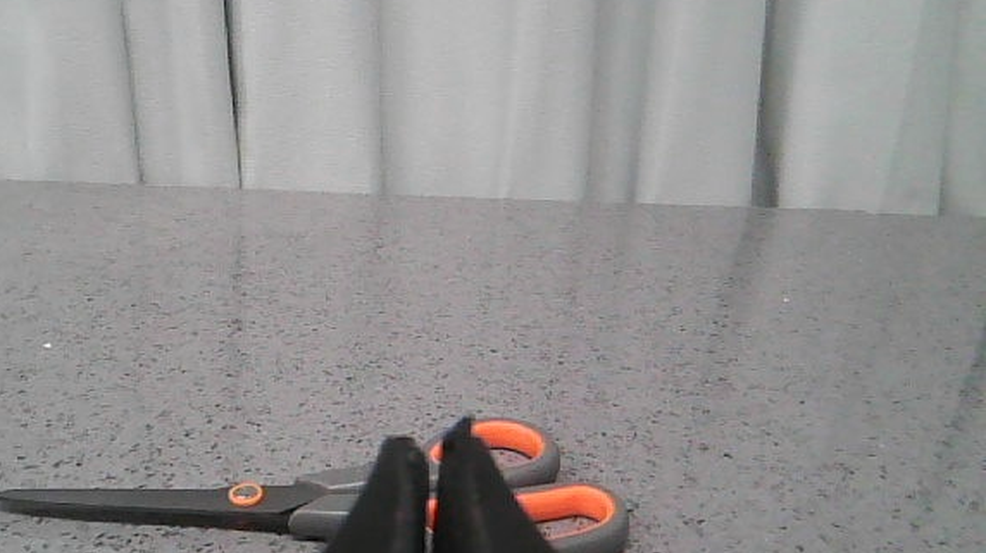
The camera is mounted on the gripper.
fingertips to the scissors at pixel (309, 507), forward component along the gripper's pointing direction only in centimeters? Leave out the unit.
12.3
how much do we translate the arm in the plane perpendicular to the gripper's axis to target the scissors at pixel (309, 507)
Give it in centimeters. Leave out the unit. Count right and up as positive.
[-3.7, -9.3]
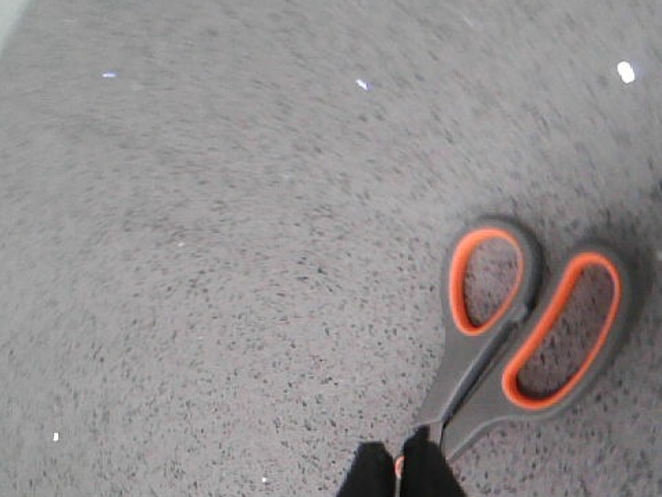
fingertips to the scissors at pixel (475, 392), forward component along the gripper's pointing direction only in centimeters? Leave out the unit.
14.2
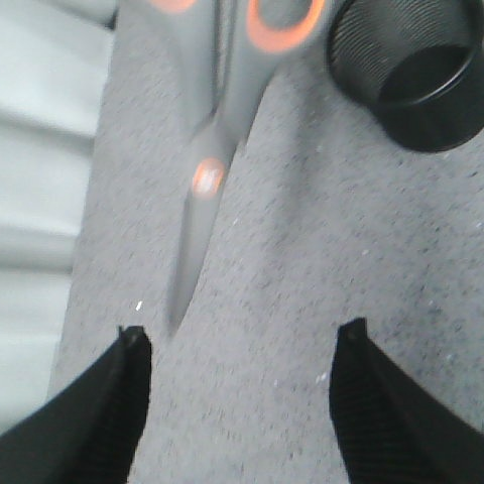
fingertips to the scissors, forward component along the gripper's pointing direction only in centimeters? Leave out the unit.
9.7
